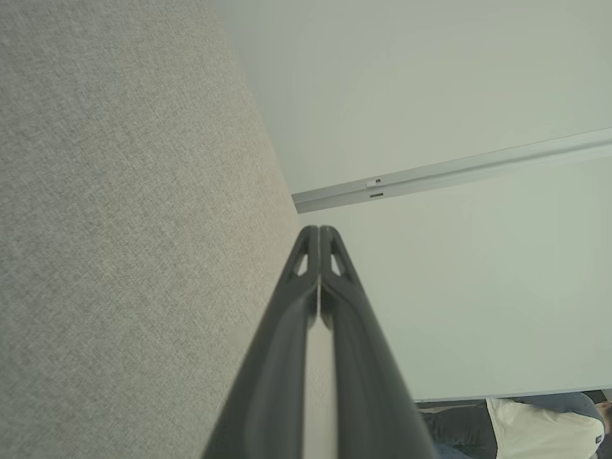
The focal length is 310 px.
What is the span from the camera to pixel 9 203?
0.415 ft

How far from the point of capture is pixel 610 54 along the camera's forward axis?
1.841ft

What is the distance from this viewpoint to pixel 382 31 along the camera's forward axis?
60.7 centimetres

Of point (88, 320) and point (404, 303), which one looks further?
point (404, 303)

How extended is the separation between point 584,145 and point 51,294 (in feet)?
3.05

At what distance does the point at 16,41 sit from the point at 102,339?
0.15 metres

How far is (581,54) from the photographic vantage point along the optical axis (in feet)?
1.87

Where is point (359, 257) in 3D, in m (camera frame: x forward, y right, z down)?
(0.934, 0.163, 0.083)

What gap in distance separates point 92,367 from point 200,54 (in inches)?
10.37

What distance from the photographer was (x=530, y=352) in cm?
103.2

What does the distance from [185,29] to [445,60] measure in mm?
558

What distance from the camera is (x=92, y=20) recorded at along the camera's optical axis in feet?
0.57

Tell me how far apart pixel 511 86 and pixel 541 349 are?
877 mm

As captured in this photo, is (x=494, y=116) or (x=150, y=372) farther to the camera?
(x=494, y=116)

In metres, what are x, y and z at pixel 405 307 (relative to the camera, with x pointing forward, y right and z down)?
(1.026, 0.329, 0.258)

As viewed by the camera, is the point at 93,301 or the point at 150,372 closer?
the point at 93,301

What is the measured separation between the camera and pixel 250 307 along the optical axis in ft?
0.95

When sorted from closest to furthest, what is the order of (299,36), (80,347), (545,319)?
(80,347)
(299,36)
(545,319)

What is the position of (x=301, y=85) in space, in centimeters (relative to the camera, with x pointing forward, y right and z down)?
(68.5, -1.0, -32.7)

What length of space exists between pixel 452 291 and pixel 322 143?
61.5cm

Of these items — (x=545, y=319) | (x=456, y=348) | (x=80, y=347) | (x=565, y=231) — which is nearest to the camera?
(x=80, y=347)

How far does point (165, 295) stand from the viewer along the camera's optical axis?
199 millimetres

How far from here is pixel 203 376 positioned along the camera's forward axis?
0.724ft
